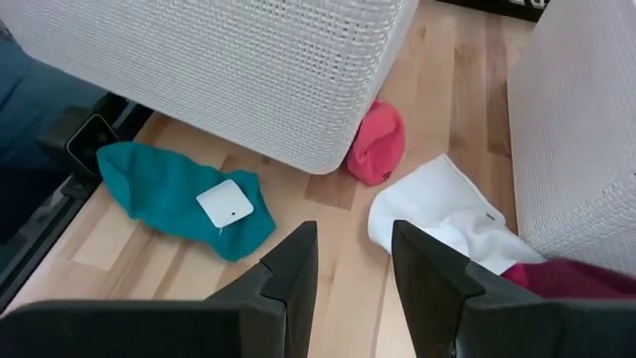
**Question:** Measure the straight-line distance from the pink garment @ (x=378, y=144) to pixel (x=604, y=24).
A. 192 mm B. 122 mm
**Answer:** A

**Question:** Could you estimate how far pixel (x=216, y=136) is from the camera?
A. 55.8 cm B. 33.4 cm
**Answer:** B

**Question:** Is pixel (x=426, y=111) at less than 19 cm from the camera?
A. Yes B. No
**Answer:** B

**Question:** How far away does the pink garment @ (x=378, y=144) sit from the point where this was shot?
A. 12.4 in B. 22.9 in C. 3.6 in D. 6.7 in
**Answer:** A

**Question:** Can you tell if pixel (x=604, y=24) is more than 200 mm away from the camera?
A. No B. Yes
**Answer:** B

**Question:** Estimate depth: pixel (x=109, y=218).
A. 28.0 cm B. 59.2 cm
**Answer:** A

